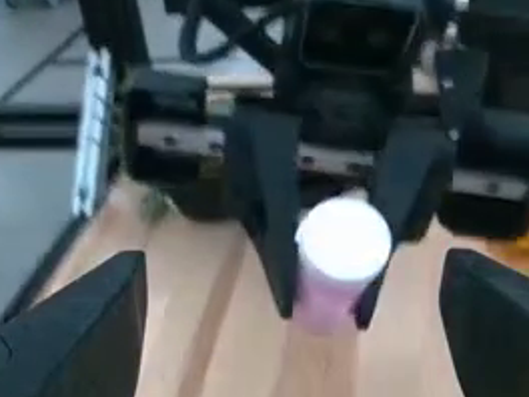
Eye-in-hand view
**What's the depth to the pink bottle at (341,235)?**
Approximately 19.1cm.

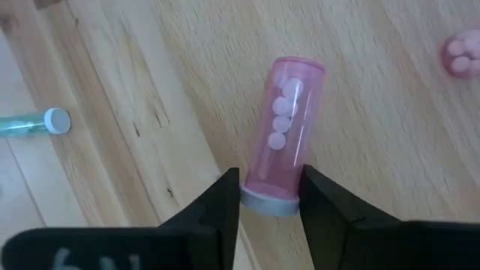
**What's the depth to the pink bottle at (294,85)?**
Approximately 9.9cm.

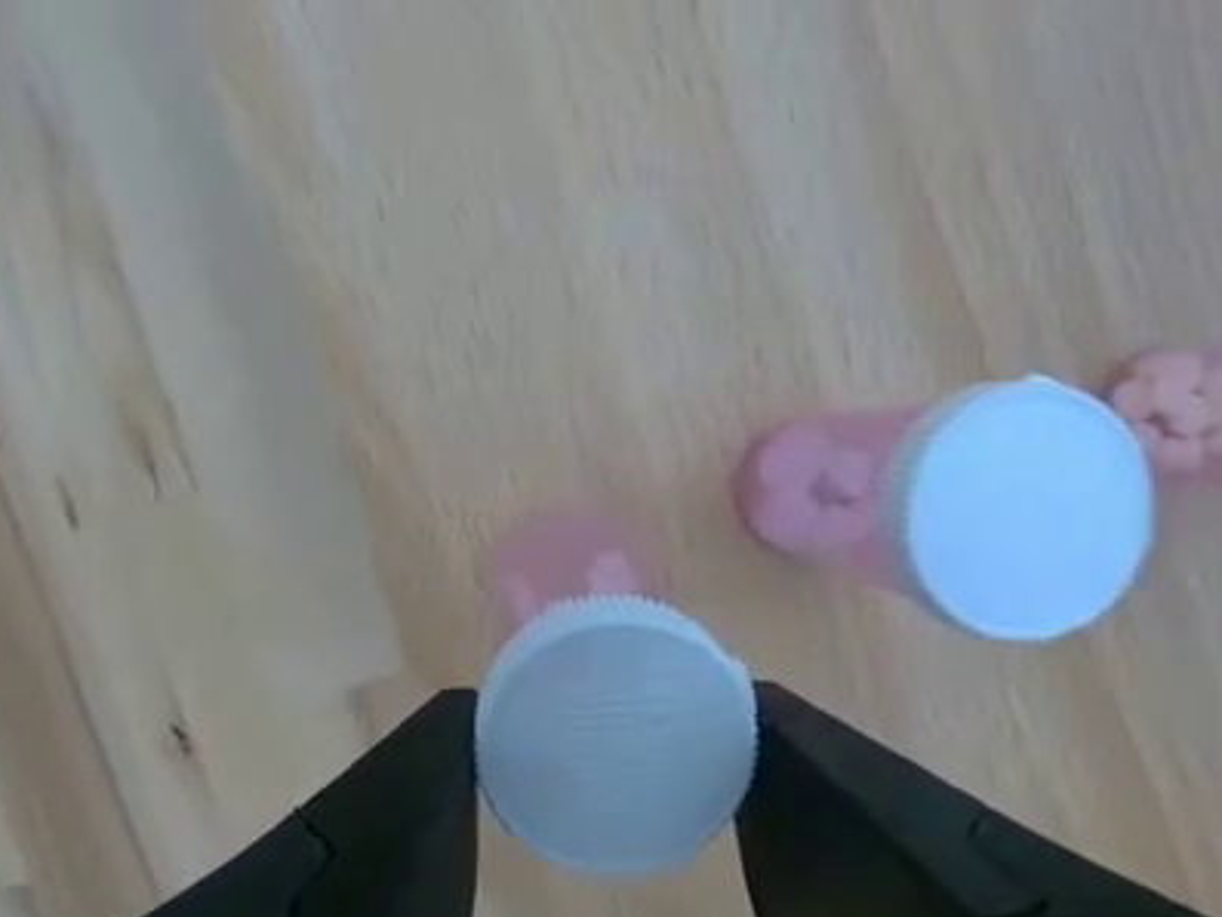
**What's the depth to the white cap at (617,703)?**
Approximately 9.3cm.

